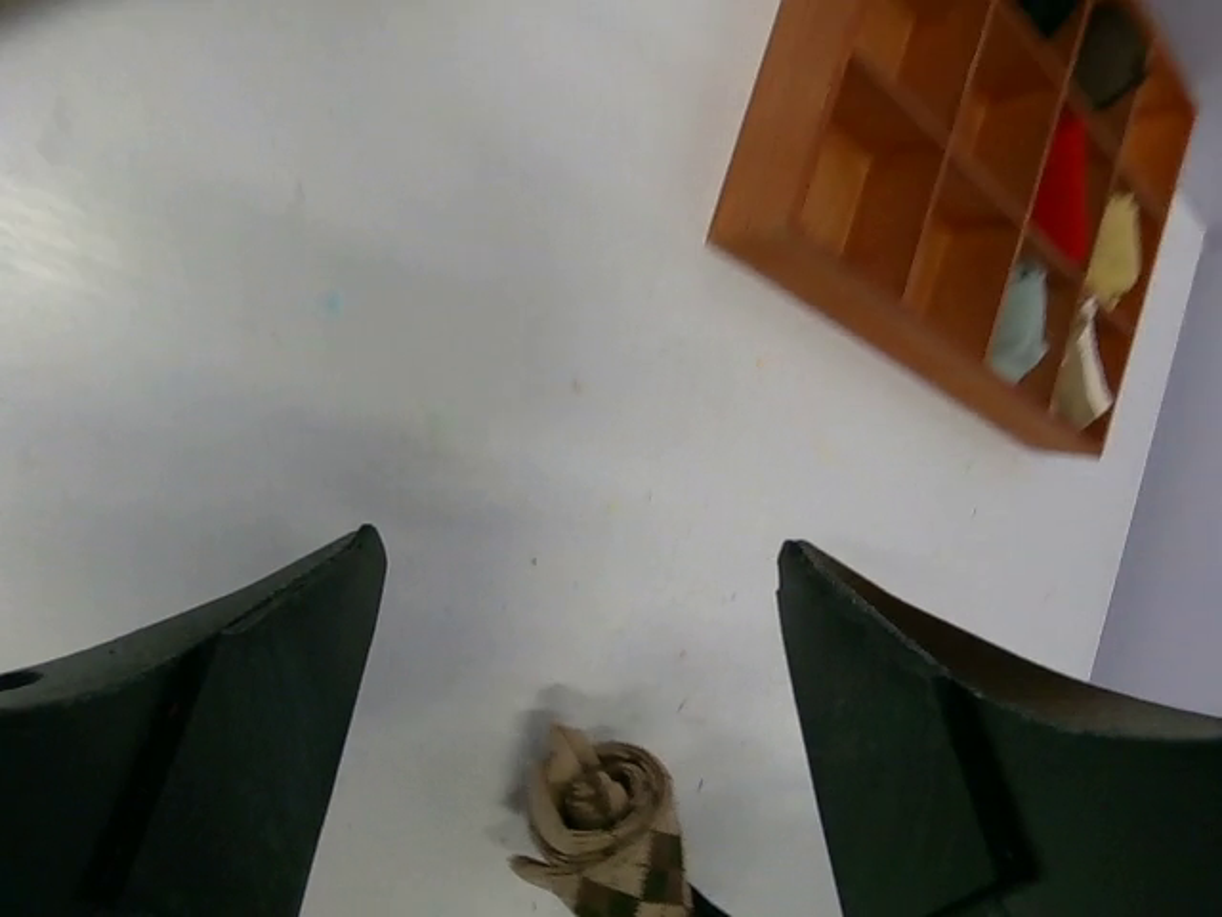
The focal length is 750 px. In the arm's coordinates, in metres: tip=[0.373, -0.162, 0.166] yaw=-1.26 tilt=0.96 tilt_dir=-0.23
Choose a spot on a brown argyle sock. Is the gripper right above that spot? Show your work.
Brown argyle sock: pixel (600, 801)
Going straight down, the gripper lands at: (348, 476)
Offset right in the picture ≈ 0.082 m
Offset up in the picture ≈ -0.130 m
Picture right, in the arm's axes = (cos(yaw), sin(yaw)) = (cos(-1.26), sin(-1.26)) = (0.306, -0.952)
Picture up, in the arm's axes = (-sin(yaw), cos(yaw)) = (0.952, 0.306)
Move = offset right × picture right + offset up × picture up = 0.082 × (0.306, -0.952) + (-0.130) × (0.952, 0.306) = (-0.099, -0.118) m
Goal = tip + move = (0.373, -0.162) + (-0.099, -0.118) = (0.274, -0.280) m
Distance to move = √((-0.099)² + (-0.118)²) = 0.154 m
Lined up (within 0.02 m)? 0.154 ≥ 0.02, so no
